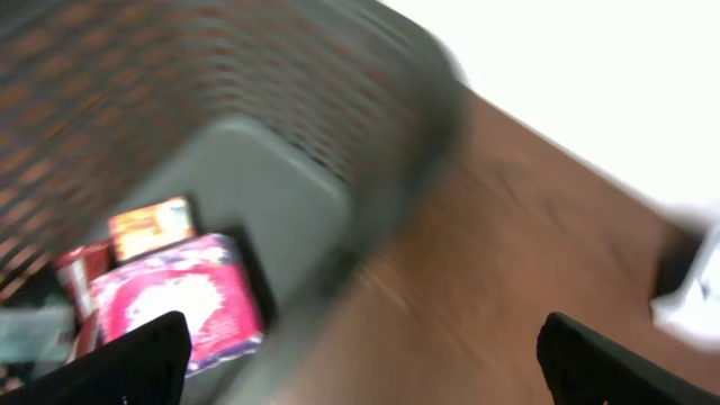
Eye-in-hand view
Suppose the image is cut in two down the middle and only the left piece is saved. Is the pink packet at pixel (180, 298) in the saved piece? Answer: Yes.
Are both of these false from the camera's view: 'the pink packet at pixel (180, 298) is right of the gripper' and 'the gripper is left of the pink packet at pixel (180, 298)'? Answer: Yes.
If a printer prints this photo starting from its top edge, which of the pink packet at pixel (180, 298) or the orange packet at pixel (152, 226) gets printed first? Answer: The orange packet.
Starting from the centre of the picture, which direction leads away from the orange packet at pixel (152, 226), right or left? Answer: Right.
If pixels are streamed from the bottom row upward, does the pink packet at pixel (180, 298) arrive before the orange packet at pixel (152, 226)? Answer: Yes.
